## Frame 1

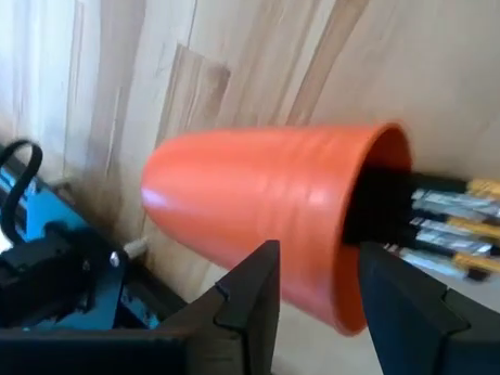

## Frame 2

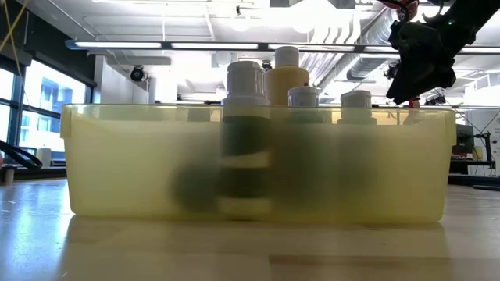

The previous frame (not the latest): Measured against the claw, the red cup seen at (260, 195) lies left.
